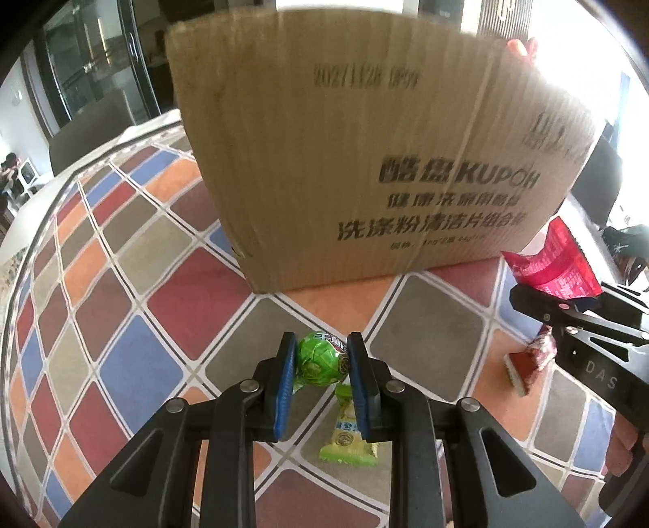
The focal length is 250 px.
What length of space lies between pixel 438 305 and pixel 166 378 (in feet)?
0.61

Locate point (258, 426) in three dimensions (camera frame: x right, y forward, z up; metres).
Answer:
(-0.019, 0.063, -0.045)

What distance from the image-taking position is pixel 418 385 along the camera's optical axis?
0.13 meters

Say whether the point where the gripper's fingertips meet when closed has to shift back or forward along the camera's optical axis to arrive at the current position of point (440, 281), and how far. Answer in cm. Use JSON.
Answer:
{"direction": "forward", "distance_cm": 3.2}

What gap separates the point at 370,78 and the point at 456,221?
0.09 meters

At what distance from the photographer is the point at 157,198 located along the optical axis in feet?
0.72

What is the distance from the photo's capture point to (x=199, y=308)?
15.5cm

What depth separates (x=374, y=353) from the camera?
0.14m

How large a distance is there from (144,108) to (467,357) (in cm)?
162.7

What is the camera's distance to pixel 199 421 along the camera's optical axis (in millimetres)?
63

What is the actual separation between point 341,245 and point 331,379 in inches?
2.50

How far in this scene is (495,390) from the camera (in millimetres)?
121

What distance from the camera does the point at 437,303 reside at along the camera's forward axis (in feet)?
0.51

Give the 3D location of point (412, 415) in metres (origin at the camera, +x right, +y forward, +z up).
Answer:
(0.026, 0.061, -0.040)

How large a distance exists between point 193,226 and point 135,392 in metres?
0.14

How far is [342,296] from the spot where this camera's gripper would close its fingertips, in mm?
38

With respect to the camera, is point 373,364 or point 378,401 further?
point 373,364

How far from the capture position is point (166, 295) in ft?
0.52

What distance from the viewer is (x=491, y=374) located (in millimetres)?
127

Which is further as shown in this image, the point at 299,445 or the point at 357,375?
the point at 299,445

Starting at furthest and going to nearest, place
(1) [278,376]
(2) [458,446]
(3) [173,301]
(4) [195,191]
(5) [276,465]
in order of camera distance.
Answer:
(4) [195,191] → (3) [173,301] → (5) [276,465] → (1) [278,376] → (2) [458,446]

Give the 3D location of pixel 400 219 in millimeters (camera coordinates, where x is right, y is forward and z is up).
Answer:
(38, 112, 27)

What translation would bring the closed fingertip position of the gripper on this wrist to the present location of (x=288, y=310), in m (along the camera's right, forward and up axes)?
(-0.020, 0.024, 0.013)

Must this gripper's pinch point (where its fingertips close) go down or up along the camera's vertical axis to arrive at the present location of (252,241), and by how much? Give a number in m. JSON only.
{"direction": "up", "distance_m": 0.050}

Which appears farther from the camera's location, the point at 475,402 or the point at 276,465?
the point at 276,465

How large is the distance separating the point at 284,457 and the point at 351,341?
0.08m

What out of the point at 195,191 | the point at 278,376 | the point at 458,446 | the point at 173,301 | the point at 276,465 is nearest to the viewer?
the point at 458,446
